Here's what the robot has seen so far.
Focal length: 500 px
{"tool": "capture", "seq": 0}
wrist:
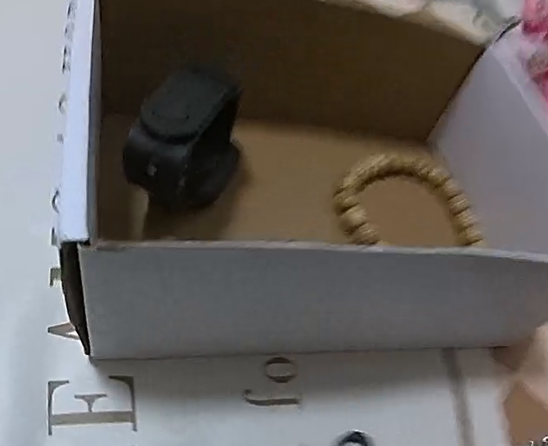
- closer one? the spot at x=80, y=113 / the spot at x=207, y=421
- The spot at x=80, y=113, I think.
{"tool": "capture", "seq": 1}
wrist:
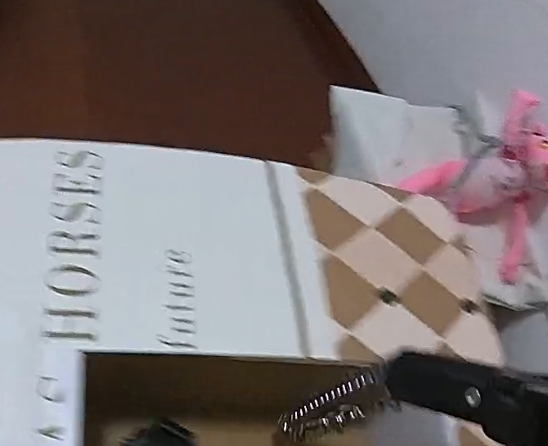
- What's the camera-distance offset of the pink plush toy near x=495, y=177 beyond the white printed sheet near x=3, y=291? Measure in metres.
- Something like 0.587 m.
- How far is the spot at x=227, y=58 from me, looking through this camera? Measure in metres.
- 1.311 m, roughly.
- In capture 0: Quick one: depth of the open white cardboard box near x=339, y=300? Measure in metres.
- 0.136 m from the camera.
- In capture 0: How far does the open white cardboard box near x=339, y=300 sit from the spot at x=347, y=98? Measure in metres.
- 0.128 m or so.
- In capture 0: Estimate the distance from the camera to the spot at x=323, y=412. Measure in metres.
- Its depth is about 0.163 m.
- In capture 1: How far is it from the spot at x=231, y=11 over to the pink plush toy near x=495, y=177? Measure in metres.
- I'd say 1.015 m.
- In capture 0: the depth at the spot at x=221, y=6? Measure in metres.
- That's 0.184 m.
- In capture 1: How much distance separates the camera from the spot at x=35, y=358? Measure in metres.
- Close to 0.232 m.
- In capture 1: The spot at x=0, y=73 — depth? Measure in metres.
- I'd say 1.000 m.
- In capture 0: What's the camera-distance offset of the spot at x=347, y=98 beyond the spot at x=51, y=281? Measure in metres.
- 0.073 m more distance.
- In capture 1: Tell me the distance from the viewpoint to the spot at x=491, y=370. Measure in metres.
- 0.148 m.
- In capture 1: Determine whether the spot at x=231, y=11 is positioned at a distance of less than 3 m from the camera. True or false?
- True.
